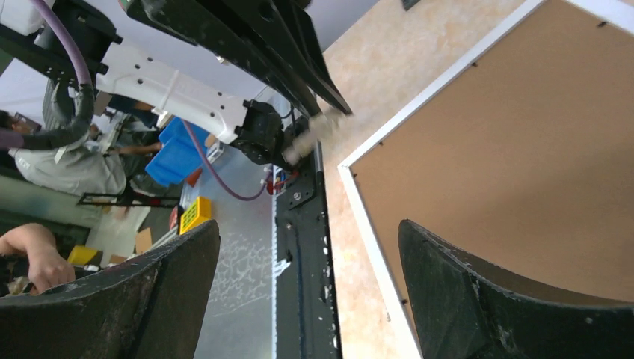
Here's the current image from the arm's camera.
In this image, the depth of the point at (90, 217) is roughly 456.0cm.
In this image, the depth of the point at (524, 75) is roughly 35.9cm.
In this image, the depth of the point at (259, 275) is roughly 57.5cm.
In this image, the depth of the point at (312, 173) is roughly 56.5cm.
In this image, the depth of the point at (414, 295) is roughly 12.4cm.
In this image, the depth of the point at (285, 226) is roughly 57.0cm.
